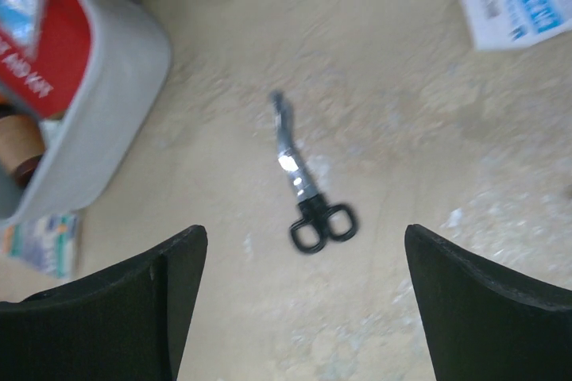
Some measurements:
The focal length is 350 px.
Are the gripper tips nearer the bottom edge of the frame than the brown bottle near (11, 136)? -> yes
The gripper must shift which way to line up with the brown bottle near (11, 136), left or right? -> left
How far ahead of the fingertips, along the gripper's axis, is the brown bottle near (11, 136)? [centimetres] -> about 16.4 centimetres
